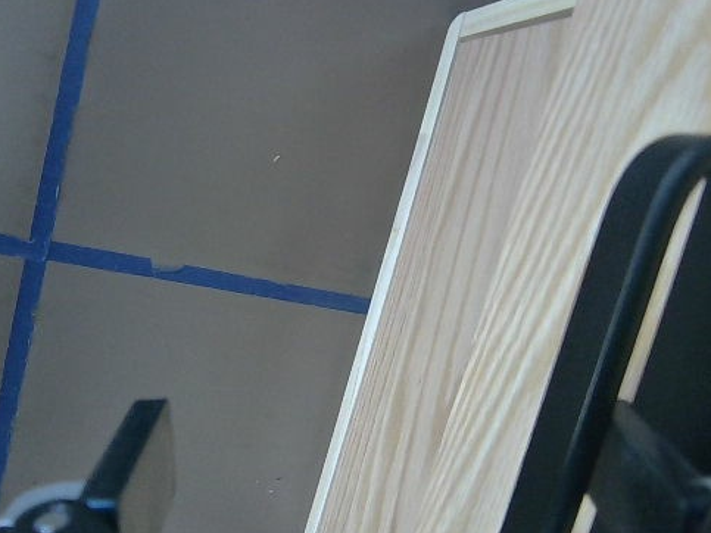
Determine the distance from point (x=220, y=393) to point (x=377, y=24).
[1] 34.2 centimetres
[2] 21.7 centimetres
Answer:
2
How much distance separates the camera from point (x=77, y=311)?
[1] 34.3 centimetres
[2] 20.4 centimetres
Answer:
1
Estimate the true distance between point (x=289, y=77) and point (x=329, y=127).
[1] 5.1 centimetres
[2] 2.2 centimetres
[3] 7.7 centimetres
[4] 3.4 centimetres
Answer:
4
Estimate the real-world distance between point (x=77, y=311) and point (x=78, y=255).
[1] 2.9 centimetres
[2] 0.4 centimetres
[3] 1.5 centimetres
[4] 0.8 centimetres
Answer:
1
depth of point (x=377, y=24)
[1] 36.5 centimetres
[2] 21.4 centimetres
[3] 62.2 centimetres
Answer:
1
